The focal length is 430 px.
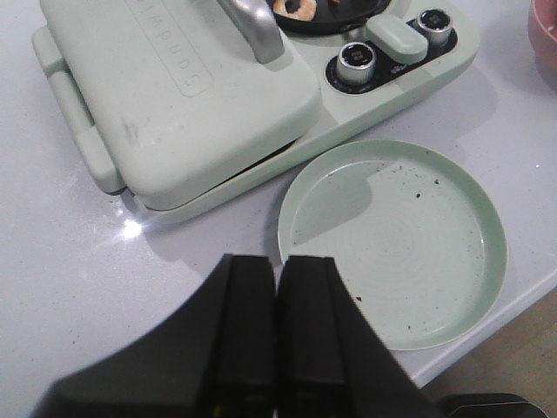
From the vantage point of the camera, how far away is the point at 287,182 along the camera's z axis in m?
0.404

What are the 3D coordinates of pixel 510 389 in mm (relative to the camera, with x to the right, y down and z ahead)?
(538, 466, 1001)

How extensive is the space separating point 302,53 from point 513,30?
263 mm

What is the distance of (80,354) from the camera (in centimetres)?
33.6

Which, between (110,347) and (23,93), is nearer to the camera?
(110,347)

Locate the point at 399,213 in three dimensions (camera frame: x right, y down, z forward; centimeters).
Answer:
(10.7, 2.1, 37.9)

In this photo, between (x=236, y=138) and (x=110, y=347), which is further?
(x=110, y=347)

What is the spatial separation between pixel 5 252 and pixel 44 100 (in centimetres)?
17.2

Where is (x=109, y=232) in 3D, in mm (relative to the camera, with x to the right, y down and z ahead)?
(-153, 39, 385)

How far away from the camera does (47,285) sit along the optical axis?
363 mm

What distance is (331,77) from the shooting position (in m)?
0.383

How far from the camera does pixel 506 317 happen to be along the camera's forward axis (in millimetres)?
340

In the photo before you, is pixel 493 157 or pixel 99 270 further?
pixel 493 157

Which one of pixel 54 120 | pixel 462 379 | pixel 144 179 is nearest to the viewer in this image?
pixel 144 179

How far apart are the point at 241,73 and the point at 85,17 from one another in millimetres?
154

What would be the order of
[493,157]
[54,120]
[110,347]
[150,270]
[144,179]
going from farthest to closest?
[54,120], [493,157], [150,270], [110,347], [144,179]

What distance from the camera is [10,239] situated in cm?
38.4

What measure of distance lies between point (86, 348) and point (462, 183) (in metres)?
0.344

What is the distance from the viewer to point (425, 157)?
39.5 centimetres

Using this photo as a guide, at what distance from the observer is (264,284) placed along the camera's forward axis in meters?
0.101

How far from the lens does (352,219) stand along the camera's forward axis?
37.9cm

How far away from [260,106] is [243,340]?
25.1 centimetres

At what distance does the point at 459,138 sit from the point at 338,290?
36.7 cm
